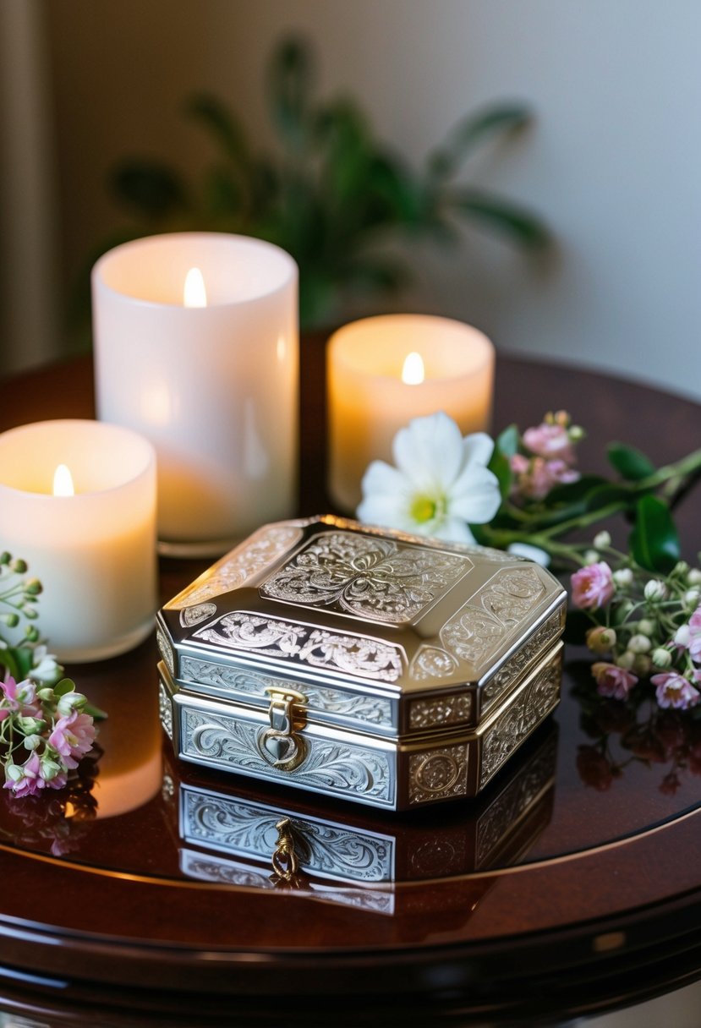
Question: How far apart, point to point, are pixel 506,184 and the engraved silver jewelry box at 361,661?
a: 1718mm b: 865mm
Answer: b

Question: Which object lies further away from the lens, the engraved silver jewelry box at 361,661 or the small white pillar candle at 204,377?
a: the engraved silver jewelry box b: the small white pillar candle
Answer: b

Question: Which is closer to where the photo was taken from, the blurred green plant or the box latch?
a: the blurred green plant b: the box latch
Answer: b

Question: Guess how far pixel 113,79 is from the lens.
a: 1533mm b: 756mm c: 184mm d: 373mm
Answer: a

